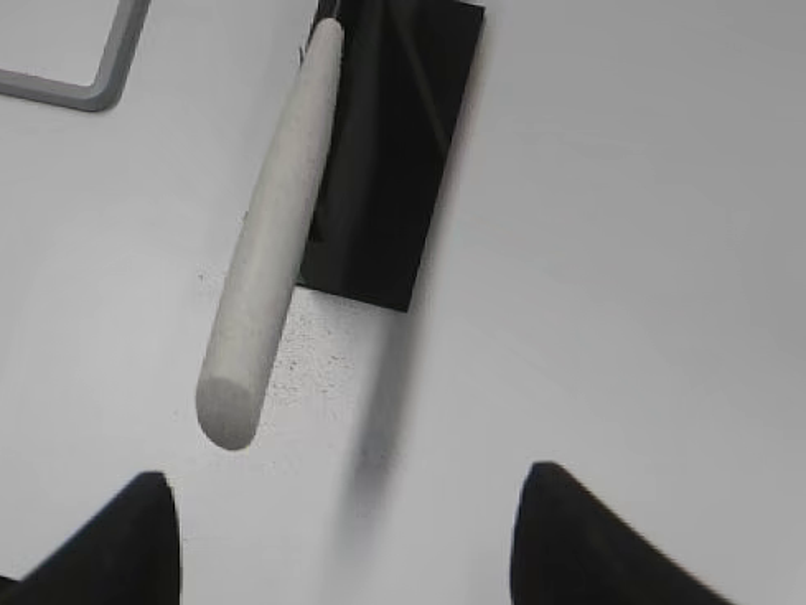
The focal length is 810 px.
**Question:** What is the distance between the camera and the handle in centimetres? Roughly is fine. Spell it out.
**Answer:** Twenty-two centimetres.

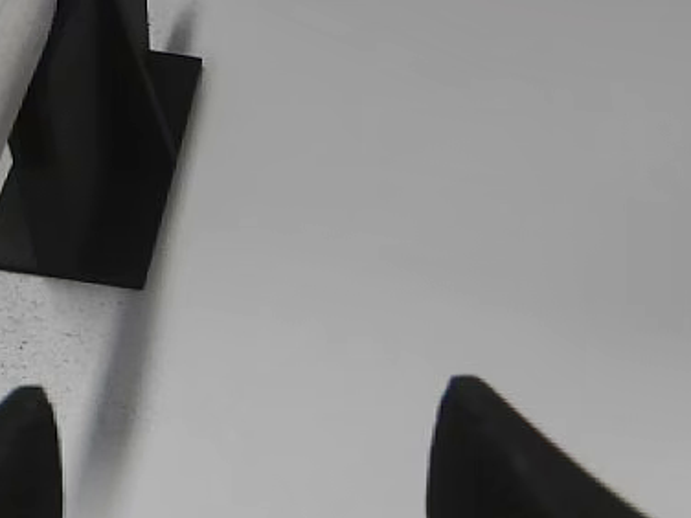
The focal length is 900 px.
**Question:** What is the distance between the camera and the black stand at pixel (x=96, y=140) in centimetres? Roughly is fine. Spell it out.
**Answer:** Forty centimetres.

